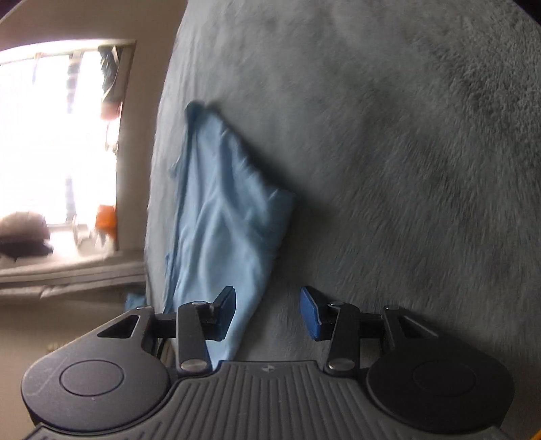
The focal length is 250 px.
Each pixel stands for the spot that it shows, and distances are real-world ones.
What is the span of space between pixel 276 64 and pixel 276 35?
27mm

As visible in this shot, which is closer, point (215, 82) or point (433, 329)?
point (433, 329)

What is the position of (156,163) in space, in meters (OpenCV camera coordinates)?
(-0.268, -0.167, 0.549)

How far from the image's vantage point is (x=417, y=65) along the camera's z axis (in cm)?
6.9

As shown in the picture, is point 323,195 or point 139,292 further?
point 139,292

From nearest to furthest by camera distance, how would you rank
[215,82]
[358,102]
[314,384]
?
[314,384] < [358,102] < [215,82]

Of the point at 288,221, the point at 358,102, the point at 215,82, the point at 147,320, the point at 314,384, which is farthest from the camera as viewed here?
the point at 215,82

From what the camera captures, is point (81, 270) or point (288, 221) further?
point (81, 270)

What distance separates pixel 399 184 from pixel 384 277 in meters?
0.04

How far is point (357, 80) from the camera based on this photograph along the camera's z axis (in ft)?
0.31

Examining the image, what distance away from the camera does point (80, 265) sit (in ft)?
4.62

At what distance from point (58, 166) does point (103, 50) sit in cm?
114.0

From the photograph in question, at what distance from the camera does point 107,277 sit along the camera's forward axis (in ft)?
4.74

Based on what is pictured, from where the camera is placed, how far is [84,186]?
5.886 feet

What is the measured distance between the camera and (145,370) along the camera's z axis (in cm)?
5.2

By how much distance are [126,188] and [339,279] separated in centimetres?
159.2

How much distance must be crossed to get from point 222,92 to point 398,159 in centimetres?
19.0

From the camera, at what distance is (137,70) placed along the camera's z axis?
98.4 cm

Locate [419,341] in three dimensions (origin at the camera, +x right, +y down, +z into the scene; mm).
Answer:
(45, 32, 61)

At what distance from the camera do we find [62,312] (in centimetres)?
131.1

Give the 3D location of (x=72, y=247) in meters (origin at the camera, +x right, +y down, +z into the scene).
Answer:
(-1.670, 0.123, 1.687)

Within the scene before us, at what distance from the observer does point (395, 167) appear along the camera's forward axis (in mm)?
87

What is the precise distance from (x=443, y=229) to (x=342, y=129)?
64 millimetres
